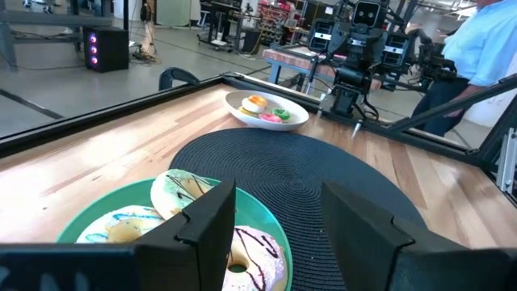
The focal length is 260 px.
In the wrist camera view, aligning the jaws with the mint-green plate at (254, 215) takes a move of 0.018 metres to the left and 0.111 metres down.
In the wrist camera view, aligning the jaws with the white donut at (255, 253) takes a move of 0.015 metres to the left and 0.102 metres down.
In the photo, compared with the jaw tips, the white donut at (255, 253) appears lower.
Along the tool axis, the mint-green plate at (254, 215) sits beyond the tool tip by 0.147 metres.
